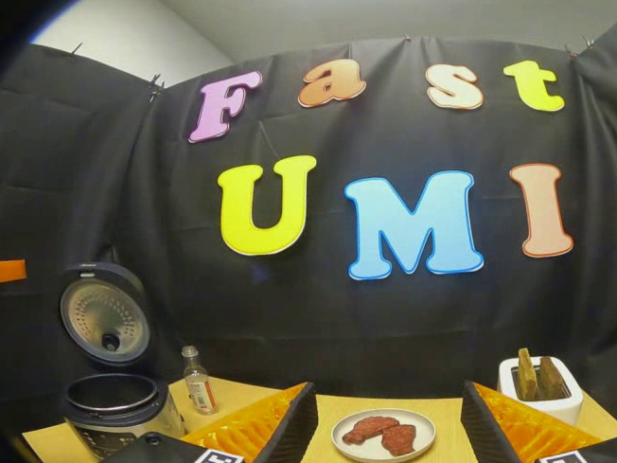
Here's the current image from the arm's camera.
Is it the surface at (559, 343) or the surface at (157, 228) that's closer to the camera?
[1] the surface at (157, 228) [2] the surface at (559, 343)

2

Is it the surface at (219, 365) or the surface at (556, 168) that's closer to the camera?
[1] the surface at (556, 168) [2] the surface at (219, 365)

1

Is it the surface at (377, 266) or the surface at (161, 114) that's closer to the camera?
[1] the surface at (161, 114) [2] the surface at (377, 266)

2

